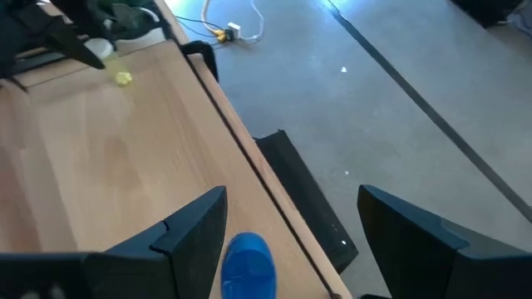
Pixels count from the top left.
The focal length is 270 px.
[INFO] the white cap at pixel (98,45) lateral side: left
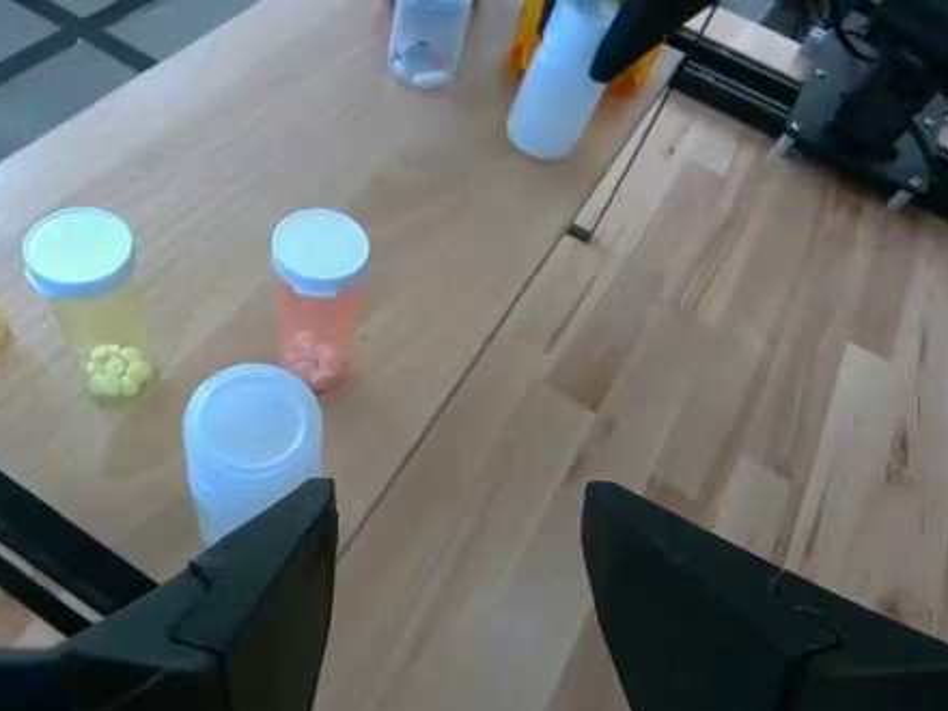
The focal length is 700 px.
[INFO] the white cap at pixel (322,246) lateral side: left
